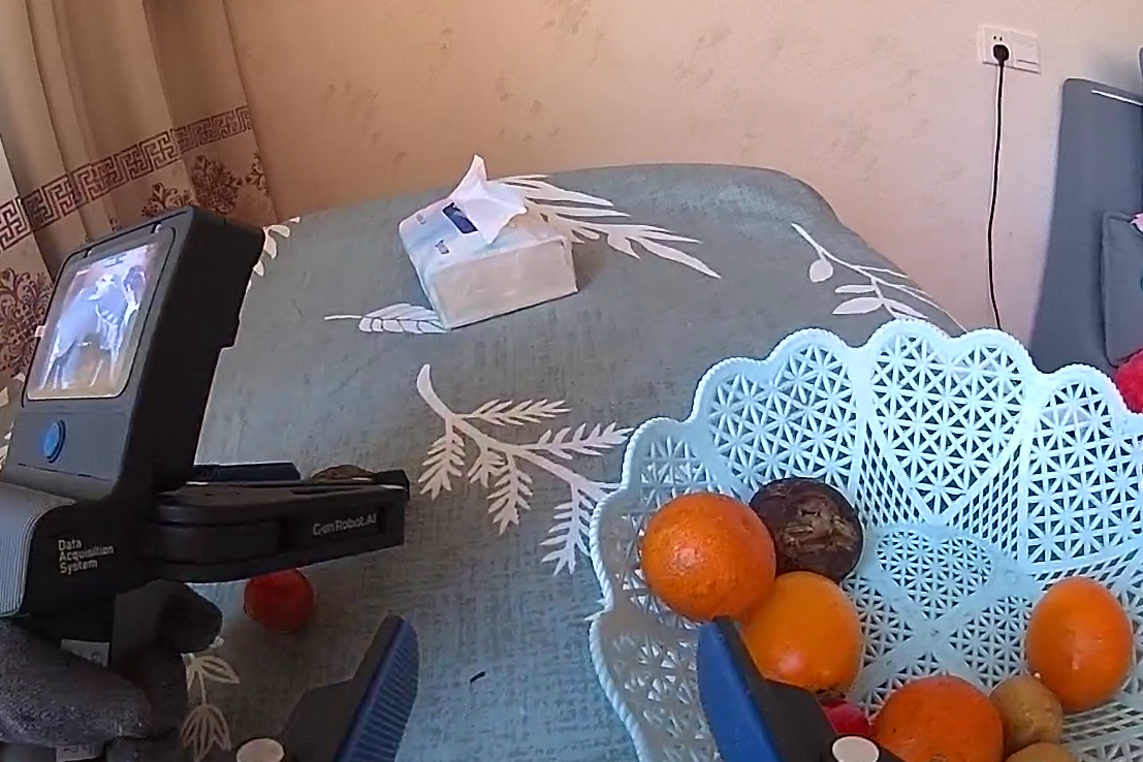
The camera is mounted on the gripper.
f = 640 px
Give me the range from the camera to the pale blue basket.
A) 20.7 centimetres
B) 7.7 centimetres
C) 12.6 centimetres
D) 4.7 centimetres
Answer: A) 20.7 centimetres
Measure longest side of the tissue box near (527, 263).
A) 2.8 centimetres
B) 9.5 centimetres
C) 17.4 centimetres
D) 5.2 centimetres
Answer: B) 9.5 centimetres
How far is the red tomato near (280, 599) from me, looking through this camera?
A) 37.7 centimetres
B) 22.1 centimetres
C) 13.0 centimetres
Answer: B) 22.1 centimetres
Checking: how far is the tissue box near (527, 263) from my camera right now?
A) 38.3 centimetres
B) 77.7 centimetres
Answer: A) 38.3 centimetres
